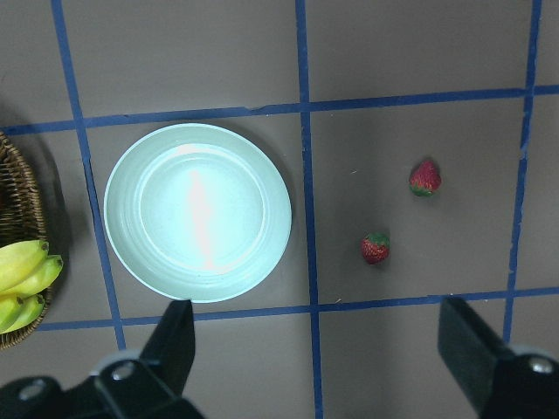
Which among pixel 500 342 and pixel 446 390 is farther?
pixel 446 390

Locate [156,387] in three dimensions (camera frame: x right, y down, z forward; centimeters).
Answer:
(-3.0, 4.1, 9.4)

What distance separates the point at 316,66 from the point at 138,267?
0.29m

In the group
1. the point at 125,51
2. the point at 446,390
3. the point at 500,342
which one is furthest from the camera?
the point at 446,390

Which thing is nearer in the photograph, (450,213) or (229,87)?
(229,87)

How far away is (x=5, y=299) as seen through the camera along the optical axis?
0.39m

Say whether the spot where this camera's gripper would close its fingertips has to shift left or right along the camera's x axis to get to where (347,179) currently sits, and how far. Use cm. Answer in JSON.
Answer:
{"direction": "right", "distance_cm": 5.6}

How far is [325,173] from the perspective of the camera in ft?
1.48

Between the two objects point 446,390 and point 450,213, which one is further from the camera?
point 446,390

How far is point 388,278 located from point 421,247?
0.05 m

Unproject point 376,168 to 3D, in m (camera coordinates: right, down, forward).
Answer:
(0.100, -0.044, 0.450)

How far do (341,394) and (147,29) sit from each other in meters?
0.48

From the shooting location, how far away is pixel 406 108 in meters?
0.43

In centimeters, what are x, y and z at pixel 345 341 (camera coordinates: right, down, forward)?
(7.3, 16.6, 50.8)

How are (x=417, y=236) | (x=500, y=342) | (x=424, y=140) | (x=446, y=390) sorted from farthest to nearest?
(x=446, y=390), (x=417, y=236), (x=424, y=140), (x=500, y=342)

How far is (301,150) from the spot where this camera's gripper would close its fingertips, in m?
0.30

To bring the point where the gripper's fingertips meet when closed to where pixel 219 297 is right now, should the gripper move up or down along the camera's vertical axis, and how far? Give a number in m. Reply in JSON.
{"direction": "down", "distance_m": 0.061}

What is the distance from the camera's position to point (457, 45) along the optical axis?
418 mm

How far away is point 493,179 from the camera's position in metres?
0.46

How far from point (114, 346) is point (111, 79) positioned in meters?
0.31

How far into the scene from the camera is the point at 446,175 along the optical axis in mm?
455

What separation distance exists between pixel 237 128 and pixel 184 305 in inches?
12.63

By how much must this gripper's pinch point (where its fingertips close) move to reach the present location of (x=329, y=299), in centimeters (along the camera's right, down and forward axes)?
(4.1, 7.2, 33.3)

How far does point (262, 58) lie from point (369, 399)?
1.443 ft

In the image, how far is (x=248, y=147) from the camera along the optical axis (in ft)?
1.37

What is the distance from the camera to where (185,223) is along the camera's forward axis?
17.88 inches

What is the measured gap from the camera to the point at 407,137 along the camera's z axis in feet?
1.45
